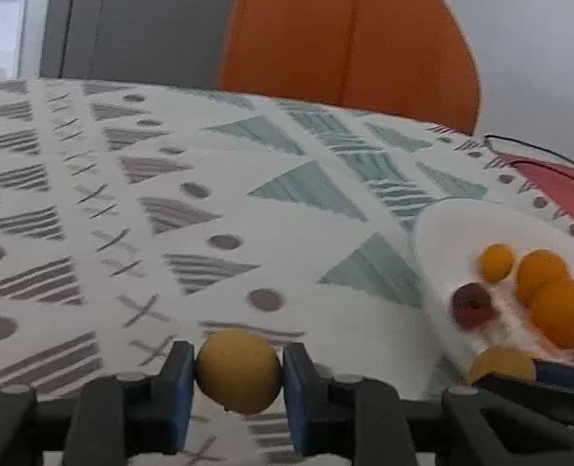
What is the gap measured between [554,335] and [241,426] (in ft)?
0.62

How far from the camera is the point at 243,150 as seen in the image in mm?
375

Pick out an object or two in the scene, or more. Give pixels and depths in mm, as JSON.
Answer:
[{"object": "tablecloth", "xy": [33, 218], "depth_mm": 244}, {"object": "plate", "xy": [446, 228], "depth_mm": 311}, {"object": "small yellow round fruit", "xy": [237, 372], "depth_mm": 131}, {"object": "orange chair", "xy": [346, 30], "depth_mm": 780}]

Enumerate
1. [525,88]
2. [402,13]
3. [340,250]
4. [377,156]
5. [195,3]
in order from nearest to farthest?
[340,250] → [377,156] → [402,13] → [525,88] → [195,3]

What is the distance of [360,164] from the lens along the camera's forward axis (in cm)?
41.6

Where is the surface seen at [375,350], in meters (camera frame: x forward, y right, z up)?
(0.246, 0.043, -0.056)

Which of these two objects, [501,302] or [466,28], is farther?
[466,28]

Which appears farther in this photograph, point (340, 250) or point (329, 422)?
point (340, 250)

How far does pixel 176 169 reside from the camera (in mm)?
325

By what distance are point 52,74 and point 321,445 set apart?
1.65 metres

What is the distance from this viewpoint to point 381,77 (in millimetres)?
827

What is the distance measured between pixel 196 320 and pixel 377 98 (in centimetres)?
69.0

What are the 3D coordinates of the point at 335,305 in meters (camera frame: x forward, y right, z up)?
(0.265, 0.025, -0.036)

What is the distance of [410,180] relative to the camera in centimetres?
42.7

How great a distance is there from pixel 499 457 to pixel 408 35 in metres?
0.84

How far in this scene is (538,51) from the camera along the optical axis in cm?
99.8

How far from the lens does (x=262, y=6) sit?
2.129 feet

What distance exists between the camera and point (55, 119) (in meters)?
0.34
